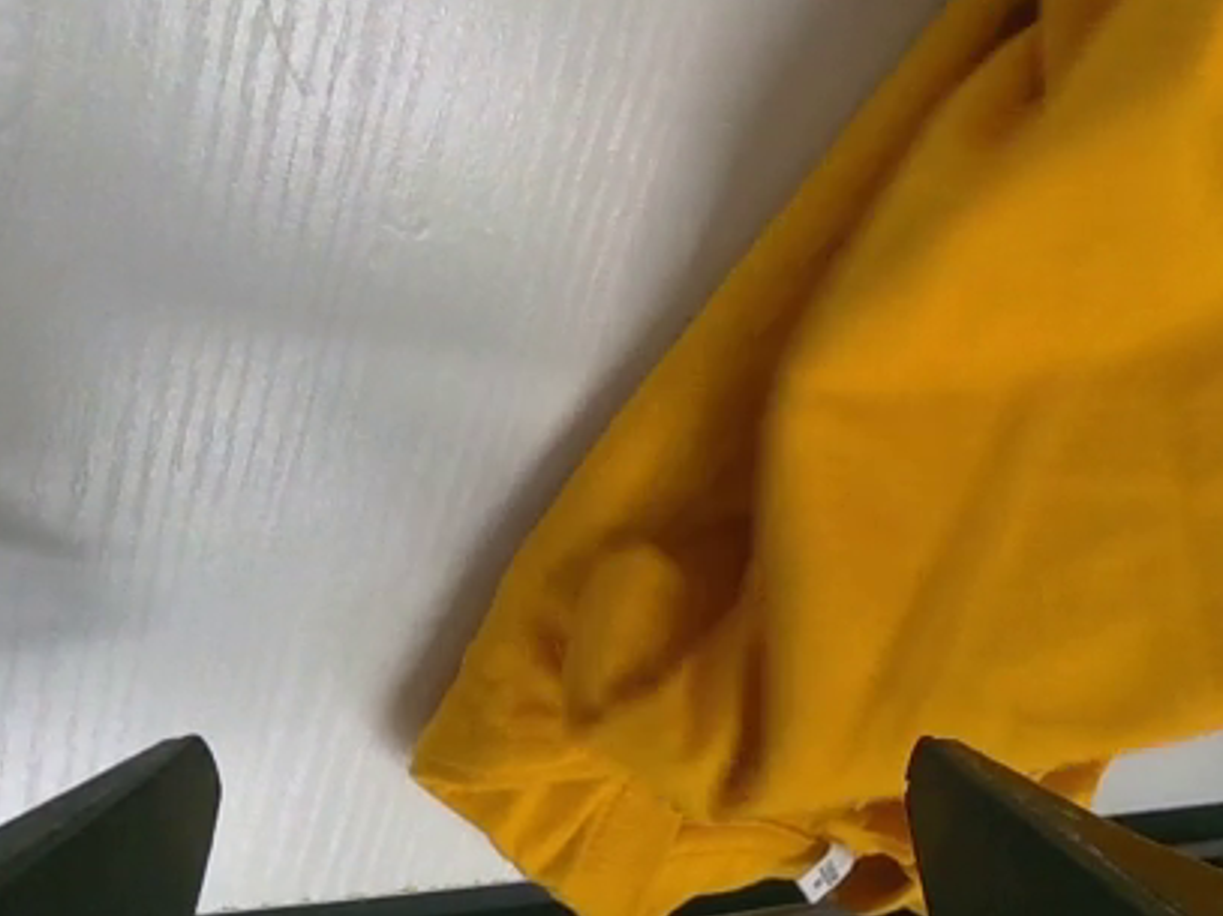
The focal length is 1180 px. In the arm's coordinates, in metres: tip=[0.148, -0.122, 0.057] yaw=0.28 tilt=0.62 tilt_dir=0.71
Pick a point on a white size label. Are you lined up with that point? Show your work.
White size label: pixel (839, 860)
Going straight down, the gripper lands at: (394, 583)
Error right in the picture ≈ 0.091 m
Error up in the picture ≈ -0.099 m
Picture right, in the arm's axes = (cos(yaw), sin(yaw)) = (cos(0.28), sin(0.28)) = (0.961, 0.276)
Picture up, in the arm's axes = (-sin(yaw), cos(yaw)) = (-0.276, 0.961)
Move = error right * picture right + error up * picture up = 0.091 * (0.961, 0.276) + (-0.099) * (-0.276, 0.961) = (0.115, -0.070) m
Target = tip + move = (0.148, -0.122) + (0.115, -0.070) = (0.263, -0.192) m
Length of the move = sqrt(0.115^2 + (-0.070)^2) = 0.135 m
Lined up (within 0.02 m)? 0.135 >= 0.02, so no
